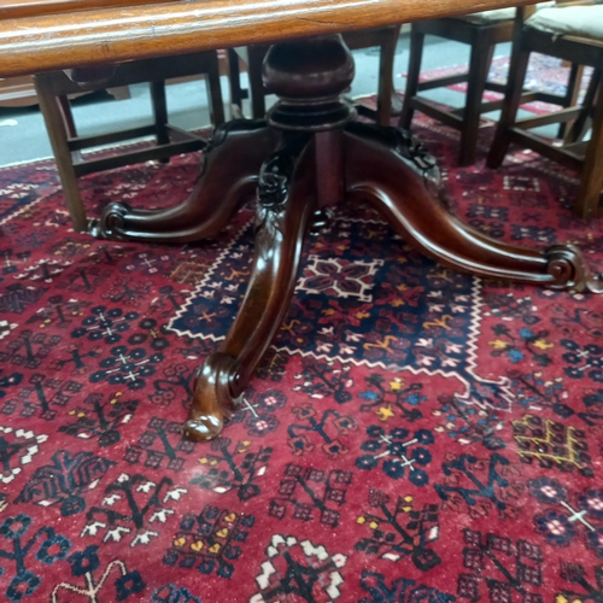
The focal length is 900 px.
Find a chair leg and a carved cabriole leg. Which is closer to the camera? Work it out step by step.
Chair leg: at (62, 153), depth ≈ 208.0 cm
Carved cabriole leg: at (261, 288), depth ≈ 166.5 cm
Depths: 166.5 < 208.0
Closer to the camera: carved cabriole leg
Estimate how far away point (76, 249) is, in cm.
210.0
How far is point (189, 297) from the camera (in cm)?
188.9
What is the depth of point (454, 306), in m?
1.81
